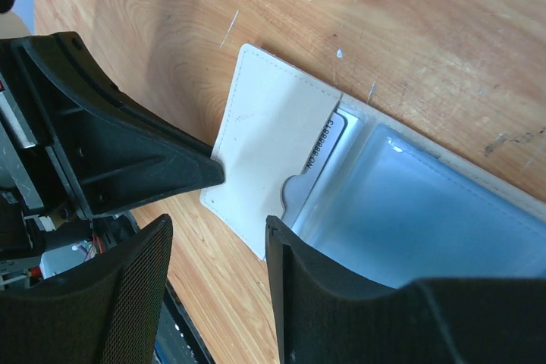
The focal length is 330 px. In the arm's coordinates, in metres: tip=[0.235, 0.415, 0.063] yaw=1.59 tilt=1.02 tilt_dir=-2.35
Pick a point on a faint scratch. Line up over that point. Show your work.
Faint scratch: pixel (227, 36)
Where the gripper would land: (269, 208)
Error right in the image ≈ -0.037 m
Error up in the image ≈ 0.091 m
Image right, in the arm's axes = (cos(yaw), sin(yaw)) = (cos(1.59), sin(1.59)) = (-0.019, 1.000)
Image up, in the arm's axes = (-sin(yaw), cos(yaw)) = (-1.000, -0.019)
Move = error right × image right + error up × image up = -0.037 × (-0.019, 1.000) + 0.091 × (-1.000, -0.019) = (-0.090, -0.039) m
Target = tip + move = (0.235, 0.415) + (-0.090, -0.039) = (0.145, 0.376) m
Length of the move = √((-0.090)² + (-0.039)²) = 0.098 m
Already lined up (within 0.02 m)? 0.098 ≥ 0.02, so no
